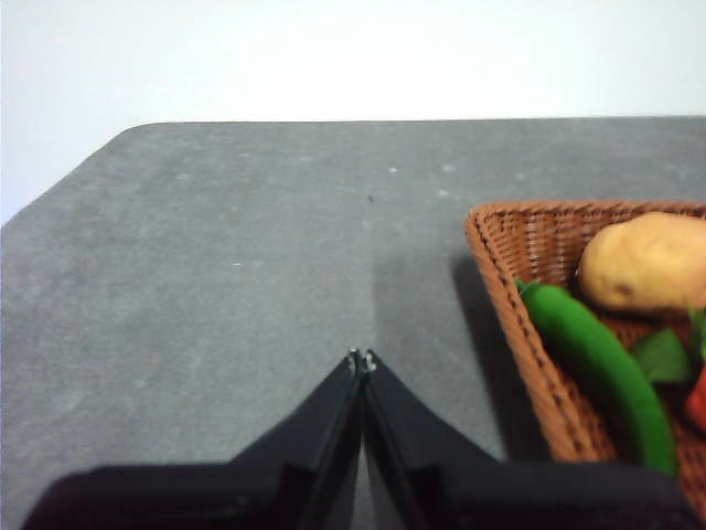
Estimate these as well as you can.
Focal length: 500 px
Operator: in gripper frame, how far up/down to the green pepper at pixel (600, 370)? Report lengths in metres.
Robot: down: 0.067
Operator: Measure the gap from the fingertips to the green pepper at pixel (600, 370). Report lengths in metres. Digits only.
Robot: 0.173
